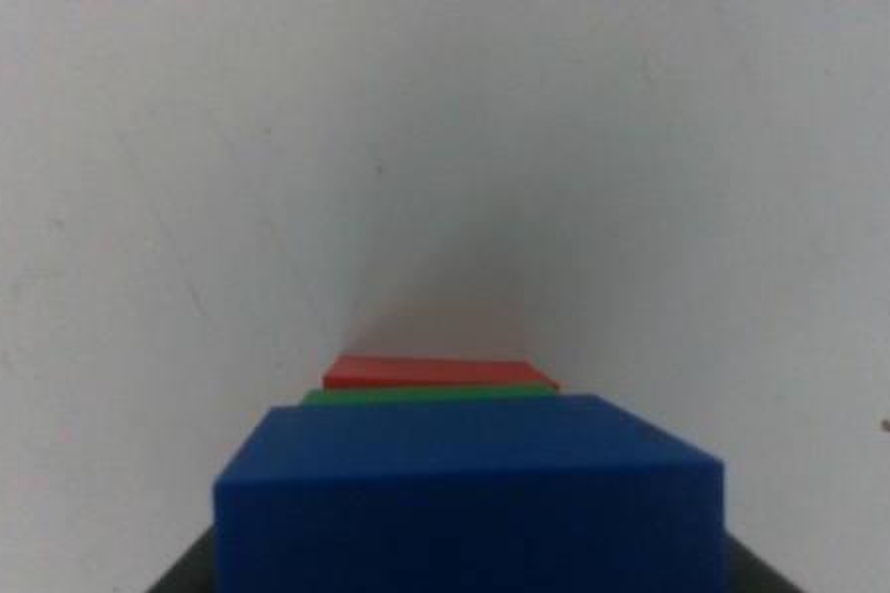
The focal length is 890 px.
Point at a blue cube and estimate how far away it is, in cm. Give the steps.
Pixel: (469, 554)
Edges: (216, 553), (724, 553)
Apparent span = 724 - 216 = 508 px
Real span ≈ 5.6 cm
Distance = focal length × real span / apparent span = 890 × 5.6 / 508 = 9.8 cm
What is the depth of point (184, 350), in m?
0.232
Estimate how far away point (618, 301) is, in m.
0.236
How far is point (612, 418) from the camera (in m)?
0.129
